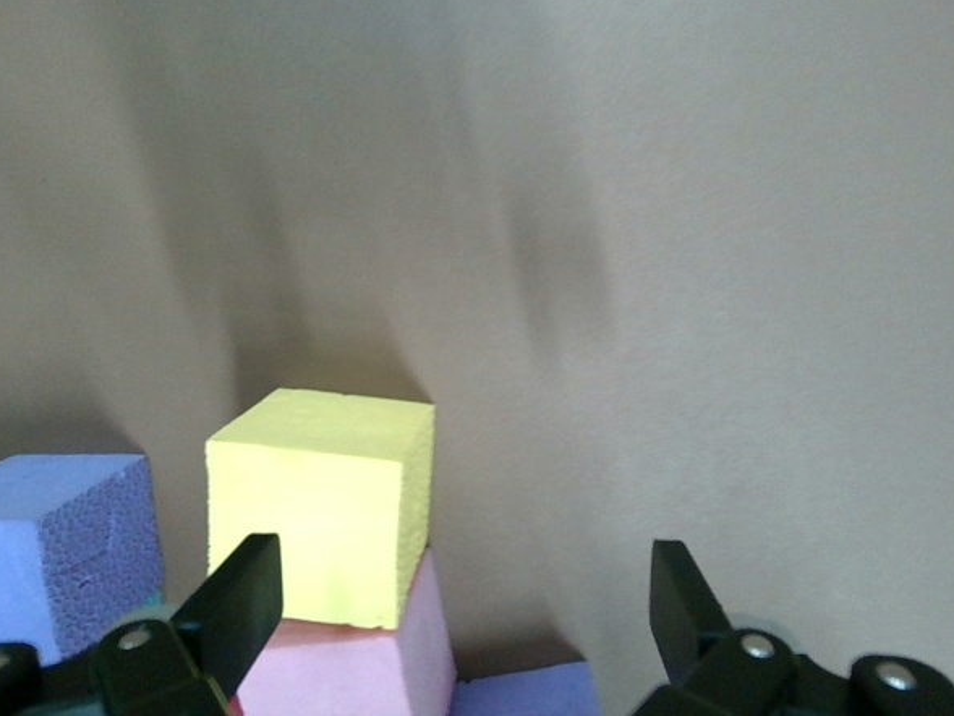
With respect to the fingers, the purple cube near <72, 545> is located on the left.
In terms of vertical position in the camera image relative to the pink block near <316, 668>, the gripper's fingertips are further up.
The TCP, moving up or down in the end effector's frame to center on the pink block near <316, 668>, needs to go 5 cm down.
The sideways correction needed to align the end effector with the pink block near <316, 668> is 5 cm left.
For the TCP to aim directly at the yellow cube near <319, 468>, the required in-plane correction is 5 cm left and 2 cm up.
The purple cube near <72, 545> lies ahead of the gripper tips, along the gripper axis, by 5 cm.
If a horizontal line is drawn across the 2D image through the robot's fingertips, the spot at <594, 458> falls above it.
